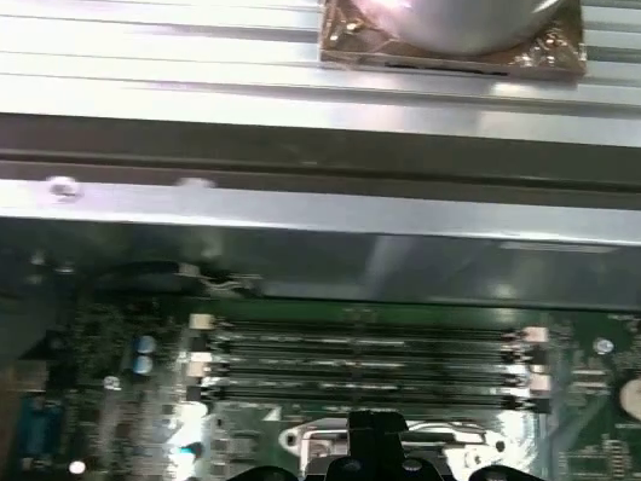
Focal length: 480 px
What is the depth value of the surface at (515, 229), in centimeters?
8.2 centimeters
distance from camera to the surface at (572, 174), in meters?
0.083 meters
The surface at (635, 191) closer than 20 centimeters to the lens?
yes
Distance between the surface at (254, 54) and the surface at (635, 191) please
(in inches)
9.8 inches
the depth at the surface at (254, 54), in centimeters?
28.9 centimeters
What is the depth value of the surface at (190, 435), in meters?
0.213 meters
